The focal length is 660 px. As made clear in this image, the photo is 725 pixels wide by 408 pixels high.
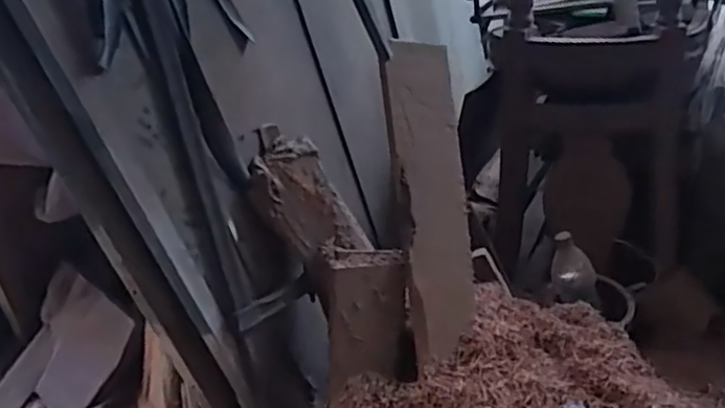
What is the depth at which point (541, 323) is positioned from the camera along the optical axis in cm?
116.8

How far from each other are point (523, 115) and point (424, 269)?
633mm

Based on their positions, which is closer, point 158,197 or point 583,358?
point 158,197

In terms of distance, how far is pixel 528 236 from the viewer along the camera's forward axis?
181.3 centimetres

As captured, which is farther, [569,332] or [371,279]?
[569,332]

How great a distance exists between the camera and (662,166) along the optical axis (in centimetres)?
143.3

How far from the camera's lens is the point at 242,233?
0.968 metres

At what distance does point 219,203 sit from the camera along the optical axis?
36.37 inches

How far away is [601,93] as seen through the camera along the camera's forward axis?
144.5cm

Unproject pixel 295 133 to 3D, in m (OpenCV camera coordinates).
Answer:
(-0.105, -0.113, 1.112)

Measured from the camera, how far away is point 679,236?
1.518 m

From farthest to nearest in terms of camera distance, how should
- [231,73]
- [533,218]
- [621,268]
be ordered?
[533,218], [621,268], [231,73]

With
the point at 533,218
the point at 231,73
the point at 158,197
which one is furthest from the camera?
the point at 533,218

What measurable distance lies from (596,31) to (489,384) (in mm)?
860

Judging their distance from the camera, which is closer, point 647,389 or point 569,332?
point 647,389

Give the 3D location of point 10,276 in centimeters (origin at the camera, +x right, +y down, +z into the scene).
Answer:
(-70.2, 15.1, 142.3)

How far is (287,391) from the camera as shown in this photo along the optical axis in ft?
3.375

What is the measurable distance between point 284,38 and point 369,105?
285 millimetres

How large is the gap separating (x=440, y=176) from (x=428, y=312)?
22.7 cm

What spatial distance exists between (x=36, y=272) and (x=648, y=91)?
4.388 feet

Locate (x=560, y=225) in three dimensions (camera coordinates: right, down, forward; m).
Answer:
(0.470, 0.050, 1.525)

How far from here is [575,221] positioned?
59.11 inches

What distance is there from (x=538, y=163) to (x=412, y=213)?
24.49 inches
